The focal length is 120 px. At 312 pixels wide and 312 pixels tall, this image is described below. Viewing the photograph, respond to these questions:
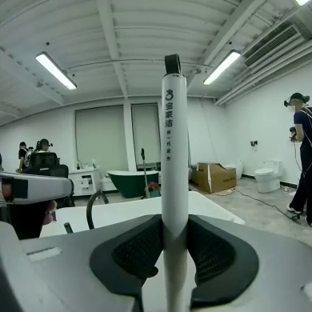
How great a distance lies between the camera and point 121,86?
8.577 feet

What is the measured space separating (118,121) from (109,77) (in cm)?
119.7

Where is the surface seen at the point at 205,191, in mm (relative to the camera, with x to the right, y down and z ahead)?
(1059, 792, 2434)

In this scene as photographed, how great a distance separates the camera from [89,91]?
2848 mm

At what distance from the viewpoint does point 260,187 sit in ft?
5.715

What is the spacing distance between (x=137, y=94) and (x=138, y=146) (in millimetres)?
1464

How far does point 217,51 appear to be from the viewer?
4.675ft

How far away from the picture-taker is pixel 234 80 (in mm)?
2396

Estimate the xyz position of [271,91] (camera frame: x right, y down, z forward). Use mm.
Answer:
(2442, -1418, 1685)

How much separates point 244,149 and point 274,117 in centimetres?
124.9

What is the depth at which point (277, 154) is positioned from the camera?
1820mm

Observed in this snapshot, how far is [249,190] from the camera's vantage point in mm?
1977

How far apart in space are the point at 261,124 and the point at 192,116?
1.905 meters

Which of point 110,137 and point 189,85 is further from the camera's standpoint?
point 110,137

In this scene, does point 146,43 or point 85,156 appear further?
point 85,156

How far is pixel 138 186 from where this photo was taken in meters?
2.687
